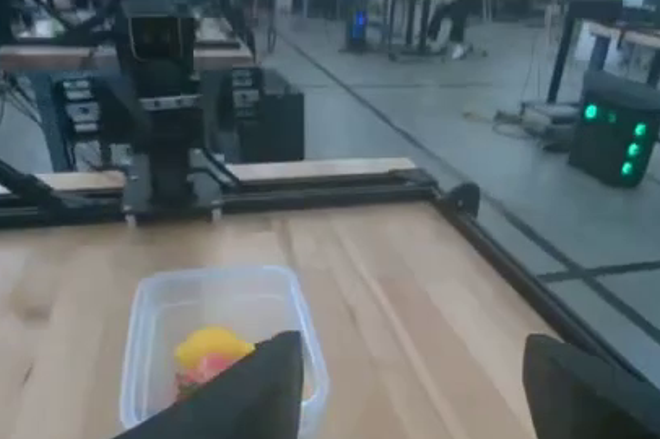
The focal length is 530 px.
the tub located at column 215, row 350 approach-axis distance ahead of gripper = 28.1 cm.
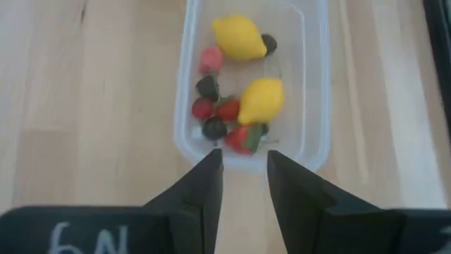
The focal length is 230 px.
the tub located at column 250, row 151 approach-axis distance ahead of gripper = 12.1 cm.
